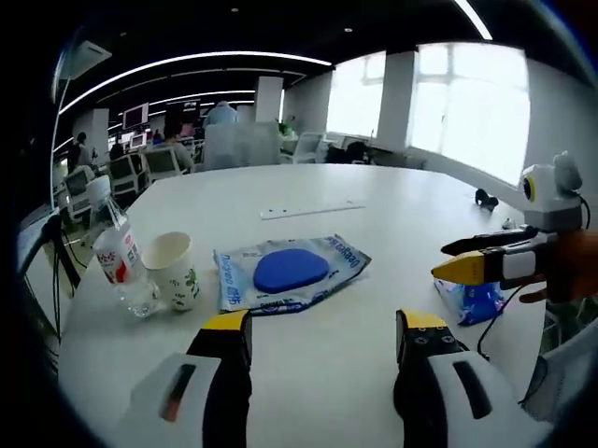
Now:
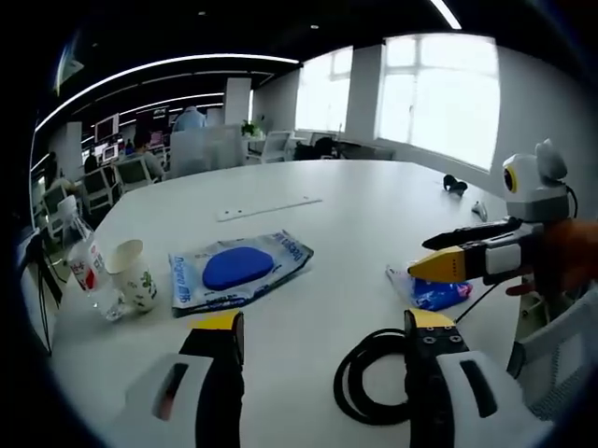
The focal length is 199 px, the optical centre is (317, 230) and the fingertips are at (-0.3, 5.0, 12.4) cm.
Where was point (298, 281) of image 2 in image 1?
[355, 288]
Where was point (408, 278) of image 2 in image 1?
[456, 291]
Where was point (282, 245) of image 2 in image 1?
[337, 250]
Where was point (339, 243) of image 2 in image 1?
[389, 251]
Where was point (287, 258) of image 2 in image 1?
[343, 263]
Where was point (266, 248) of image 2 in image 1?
[320, 252]
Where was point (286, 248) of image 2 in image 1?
[341, 254]
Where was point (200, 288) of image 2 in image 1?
[251, 290]
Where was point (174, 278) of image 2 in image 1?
[221, 277]
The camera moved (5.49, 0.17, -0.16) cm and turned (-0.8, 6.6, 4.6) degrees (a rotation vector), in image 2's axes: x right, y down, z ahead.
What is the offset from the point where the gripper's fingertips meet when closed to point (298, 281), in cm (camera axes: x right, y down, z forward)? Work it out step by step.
Same point in image 1: (355, 288)
Lens distortion: small
Without the rotation = (355, 288) rotated by (0.8, -6.6, -4.6) degrees = (336, 282)
Shift in x = 336 - 298 = 38 px
Pixels from centre = 336 - 317 = 19 px
Depth = (focal length * move right - pixels from centre * move ahead) / shift = (199 * 5.49 - 19 * (-0.16)) / 38 = (1092.51 - (-3.04)) / 38 = 1095.55 / 38 = 28.8 cm
Right of the camera ~ -2.8 cm
Down from the camera ~ 7.5 cm
Offset = (right, down, depth) - fingertips = (-2.8, 7.5, 28.8) - (-0.3, 5.0, 12.4) = (-2.5, 2.5, 16.4) cm
Between the fingers? no
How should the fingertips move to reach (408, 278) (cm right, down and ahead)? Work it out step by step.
Same point in image 1: (456, 291)
Lens distortion: too large to triangulate
Depth by eye ~ 27.5 cm
Right of the camera ~ 14.0 cm
Down from the camera ~ 7.4 cm
Offset = (right, down, depth) - fingertips = (14.0, 7.4, 27.5) - (-0.3, 5.0, 12.4) = (14.3, 2.4, 15.1) cm
Between the fingers? no
